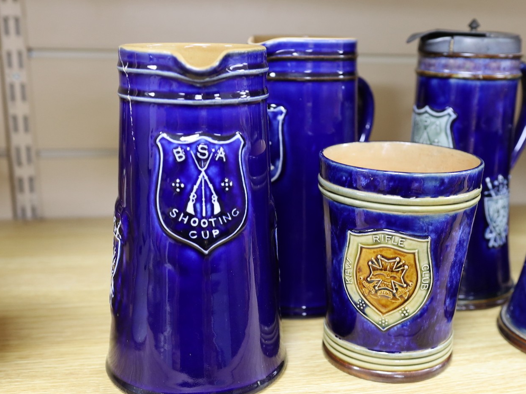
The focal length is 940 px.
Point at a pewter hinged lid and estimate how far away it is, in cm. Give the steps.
Location: (467, 41)
Edge pixels: (407, 39), (521, 42)
Size in pixels = sqrt((521 - 407)^2 + (42 - 39)^2) = 114 px
Physical size ≈ 8.5 cm
Depth = focal length * physical size / size in pixels = 940 * 8.5 / 114 = 70.1 cm
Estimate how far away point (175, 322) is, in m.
0.588
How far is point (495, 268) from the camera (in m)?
0.751
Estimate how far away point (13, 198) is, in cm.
90.5
